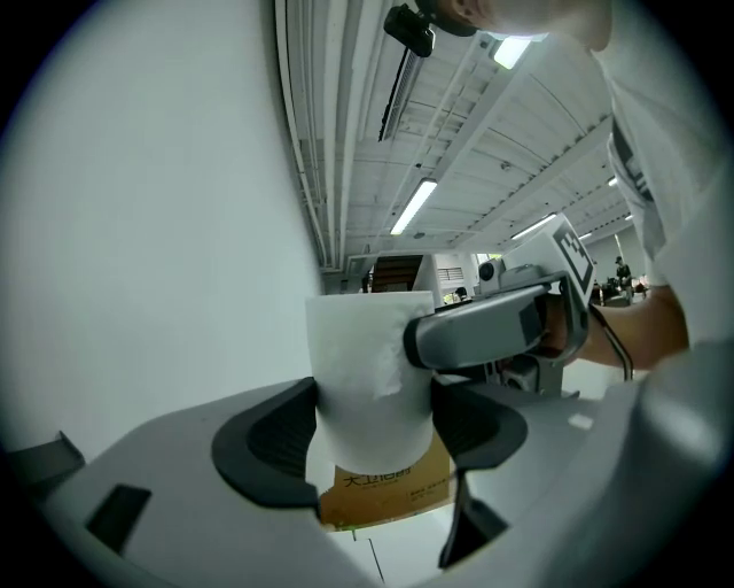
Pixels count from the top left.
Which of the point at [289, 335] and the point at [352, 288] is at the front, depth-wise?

the point at [289, 335]

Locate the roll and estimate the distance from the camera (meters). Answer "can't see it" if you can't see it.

[371, 369], 0.1 m

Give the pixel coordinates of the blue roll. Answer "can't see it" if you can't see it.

can't see it

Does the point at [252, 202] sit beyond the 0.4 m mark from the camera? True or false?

true

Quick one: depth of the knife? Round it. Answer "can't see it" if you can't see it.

can't see it

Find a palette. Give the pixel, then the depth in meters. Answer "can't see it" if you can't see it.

can't see it

